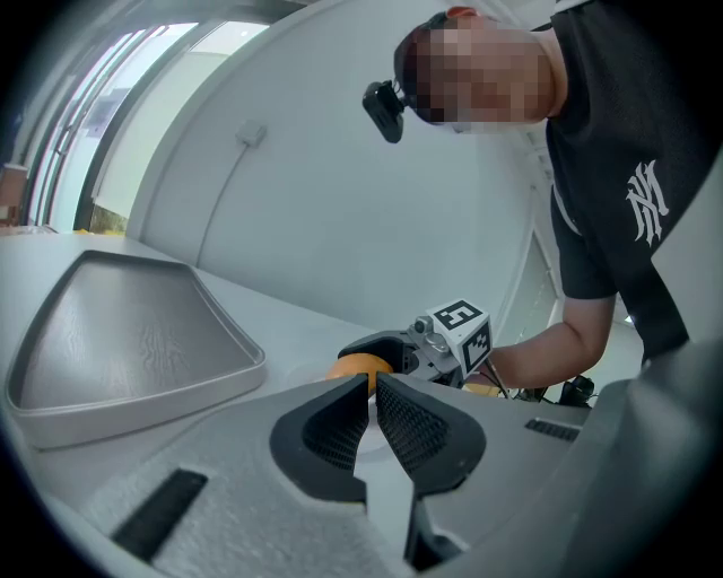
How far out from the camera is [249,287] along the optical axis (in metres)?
0.553

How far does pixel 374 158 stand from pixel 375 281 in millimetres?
536

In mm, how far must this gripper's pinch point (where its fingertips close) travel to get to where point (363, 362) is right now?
93

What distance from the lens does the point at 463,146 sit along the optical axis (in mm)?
781

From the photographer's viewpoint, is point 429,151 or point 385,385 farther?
point 429,151

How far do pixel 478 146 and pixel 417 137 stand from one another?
0.595m

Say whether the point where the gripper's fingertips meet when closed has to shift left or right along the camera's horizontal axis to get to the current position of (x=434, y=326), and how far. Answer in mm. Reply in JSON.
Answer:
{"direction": "right", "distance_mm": 90}

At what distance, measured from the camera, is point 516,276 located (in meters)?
1.499

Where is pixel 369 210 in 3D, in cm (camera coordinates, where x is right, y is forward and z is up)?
(2.5, 66.6, 32.4)

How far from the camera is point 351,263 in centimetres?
69.2

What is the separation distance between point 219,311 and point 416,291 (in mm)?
826

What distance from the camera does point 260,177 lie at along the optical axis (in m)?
0.482

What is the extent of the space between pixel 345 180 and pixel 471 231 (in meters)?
0.857

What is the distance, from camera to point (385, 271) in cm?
76.7

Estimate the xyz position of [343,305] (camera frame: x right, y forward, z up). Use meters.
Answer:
(-0.085, 0.723, -0.071)

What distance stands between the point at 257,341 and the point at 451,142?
4.143 ft

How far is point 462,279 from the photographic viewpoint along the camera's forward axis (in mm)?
1031

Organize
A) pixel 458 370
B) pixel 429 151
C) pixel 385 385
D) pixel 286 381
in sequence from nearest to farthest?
pixel 385 385 → pixel 458 370 → pixel 286 381 → pixel 429 151

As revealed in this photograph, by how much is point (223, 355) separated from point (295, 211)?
0.528 metres

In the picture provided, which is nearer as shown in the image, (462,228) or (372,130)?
(372,130)

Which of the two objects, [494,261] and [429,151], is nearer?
[429,151]

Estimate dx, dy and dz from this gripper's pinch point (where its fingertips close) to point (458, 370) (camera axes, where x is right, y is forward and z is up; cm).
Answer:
(11.0, 7.6, -5.0)

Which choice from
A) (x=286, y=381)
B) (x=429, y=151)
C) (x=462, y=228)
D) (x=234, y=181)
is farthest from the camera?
(x=462, y=228)

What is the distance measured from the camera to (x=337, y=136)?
533 millimetres

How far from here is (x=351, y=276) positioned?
27.78 inches

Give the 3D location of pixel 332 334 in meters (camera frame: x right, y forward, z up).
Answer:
(-0.087, 0.461, -0.128)

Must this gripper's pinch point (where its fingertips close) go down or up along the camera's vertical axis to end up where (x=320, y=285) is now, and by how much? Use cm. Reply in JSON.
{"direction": "up", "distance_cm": 6.9}
